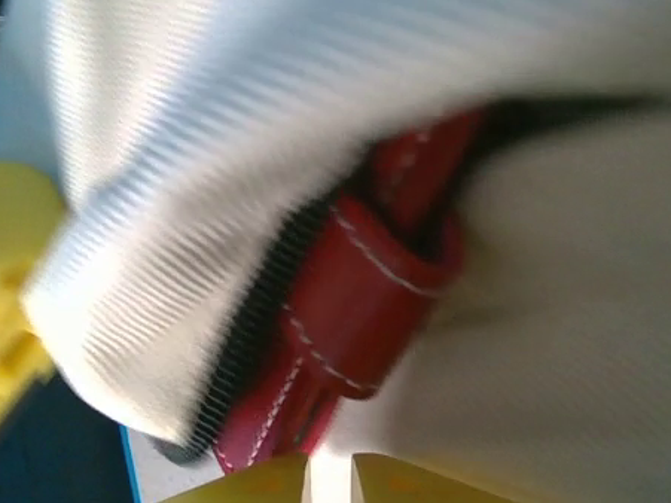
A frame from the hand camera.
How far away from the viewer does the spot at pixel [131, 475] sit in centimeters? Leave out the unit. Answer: 64.3
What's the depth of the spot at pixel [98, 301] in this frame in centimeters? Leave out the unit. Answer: 7.2
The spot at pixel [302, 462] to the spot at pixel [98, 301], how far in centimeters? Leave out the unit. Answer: 3.7
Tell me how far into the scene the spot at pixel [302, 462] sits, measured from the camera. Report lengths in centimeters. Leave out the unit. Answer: 8.4
